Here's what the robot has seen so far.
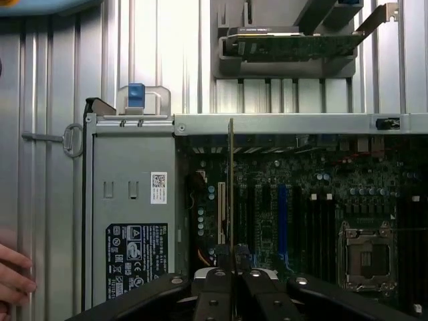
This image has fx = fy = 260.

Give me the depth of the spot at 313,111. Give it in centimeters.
About 38.0 centimetres.
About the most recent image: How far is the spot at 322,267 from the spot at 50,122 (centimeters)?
roughly 43.1 centimetres
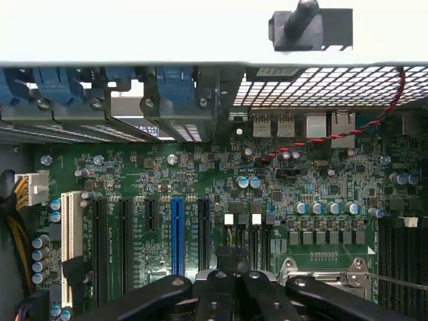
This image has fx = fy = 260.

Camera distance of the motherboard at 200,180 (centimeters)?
About 21.1 centimetres.
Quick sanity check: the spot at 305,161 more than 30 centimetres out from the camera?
no
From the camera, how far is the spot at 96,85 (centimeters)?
Around 10.1 centimetres.
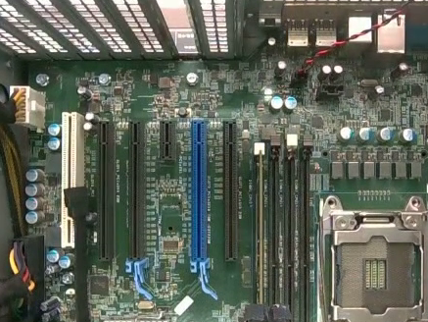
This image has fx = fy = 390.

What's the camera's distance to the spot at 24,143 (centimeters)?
26.2 centimetres or so.
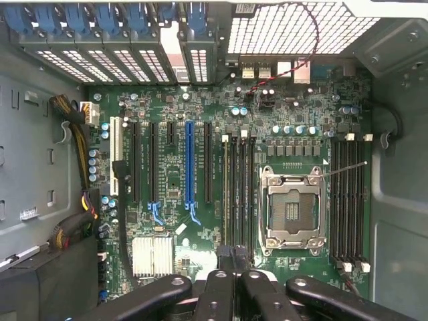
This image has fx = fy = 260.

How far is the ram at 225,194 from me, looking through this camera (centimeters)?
Maybe 30.1 centimetres.
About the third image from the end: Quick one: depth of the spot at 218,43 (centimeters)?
Estimated at 6.0 centimetres.
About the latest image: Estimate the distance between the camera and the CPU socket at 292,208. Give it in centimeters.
Maybe 30.1 centimetres.
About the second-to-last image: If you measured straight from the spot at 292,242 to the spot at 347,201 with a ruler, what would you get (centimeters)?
Best guess: 4.6 centimetres.
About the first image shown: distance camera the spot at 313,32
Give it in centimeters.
Close to 37.8 centimetres.
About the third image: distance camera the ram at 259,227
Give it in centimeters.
About 25.2 centimetres.
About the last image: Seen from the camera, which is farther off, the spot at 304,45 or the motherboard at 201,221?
The motherboard at 201,221 is the more distant one.
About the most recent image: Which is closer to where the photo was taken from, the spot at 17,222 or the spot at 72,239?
The spot at 17,222, it seems.
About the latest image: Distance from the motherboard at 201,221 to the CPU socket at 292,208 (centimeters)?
I'd say 10.5 centimetres.
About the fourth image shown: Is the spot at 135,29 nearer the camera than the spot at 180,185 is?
yes
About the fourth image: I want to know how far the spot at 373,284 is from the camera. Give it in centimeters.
29.8 centimetres or so.
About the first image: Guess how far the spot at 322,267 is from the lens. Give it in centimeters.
Estimated at 35.2 centimetres.
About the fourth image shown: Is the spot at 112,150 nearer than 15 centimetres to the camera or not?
no
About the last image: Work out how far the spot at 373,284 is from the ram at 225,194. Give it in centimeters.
Just about 19.8 centimetres.
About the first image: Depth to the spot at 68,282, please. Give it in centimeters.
Roughly 36.8 centimetres.
